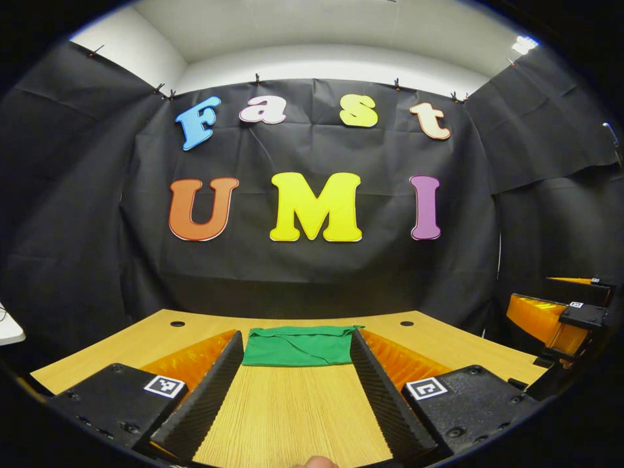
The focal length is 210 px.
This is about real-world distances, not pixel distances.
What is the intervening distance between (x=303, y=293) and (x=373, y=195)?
479 mm

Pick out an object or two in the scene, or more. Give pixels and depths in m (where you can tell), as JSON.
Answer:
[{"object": "desk", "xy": [290, 416]}, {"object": "green shirt", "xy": [299, 345], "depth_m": 0.470}]

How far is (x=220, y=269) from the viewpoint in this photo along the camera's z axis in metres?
0.673

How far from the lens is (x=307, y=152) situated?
0.729 meters

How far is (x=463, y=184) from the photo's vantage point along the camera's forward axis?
2.478 ft

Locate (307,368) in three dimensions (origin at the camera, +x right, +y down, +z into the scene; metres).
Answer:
(-0.005, 0.333, 0.369)

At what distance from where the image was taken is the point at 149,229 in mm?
642

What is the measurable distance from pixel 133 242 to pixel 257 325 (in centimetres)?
63.1

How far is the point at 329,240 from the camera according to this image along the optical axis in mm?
710

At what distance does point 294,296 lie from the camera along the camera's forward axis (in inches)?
27.61

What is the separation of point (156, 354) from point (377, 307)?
0.759m

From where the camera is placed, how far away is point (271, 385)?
297mm

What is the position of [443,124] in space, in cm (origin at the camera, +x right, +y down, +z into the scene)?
(69.1, -64.2, 77.8)

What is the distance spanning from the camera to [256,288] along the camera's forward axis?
689 millimetres

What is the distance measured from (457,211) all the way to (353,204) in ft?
1.633
